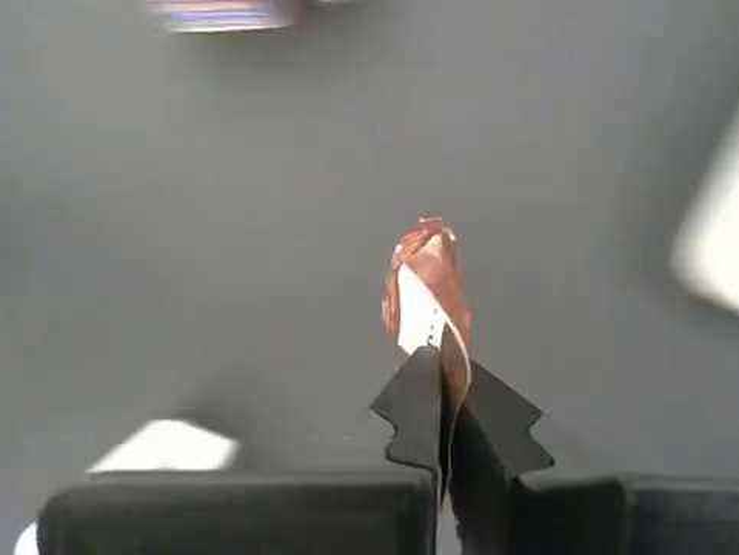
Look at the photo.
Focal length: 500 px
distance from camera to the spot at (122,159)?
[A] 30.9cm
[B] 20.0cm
A

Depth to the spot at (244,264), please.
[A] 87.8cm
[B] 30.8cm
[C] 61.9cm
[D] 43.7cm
B

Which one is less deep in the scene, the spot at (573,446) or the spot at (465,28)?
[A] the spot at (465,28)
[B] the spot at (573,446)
B

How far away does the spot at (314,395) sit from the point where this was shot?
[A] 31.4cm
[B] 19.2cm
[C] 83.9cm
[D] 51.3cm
A

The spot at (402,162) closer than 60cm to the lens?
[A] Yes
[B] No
A

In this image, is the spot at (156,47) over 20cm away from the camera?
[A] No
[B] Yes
B

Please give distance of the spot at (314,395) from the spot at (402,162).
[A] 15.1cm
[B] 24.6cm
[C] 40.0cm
A

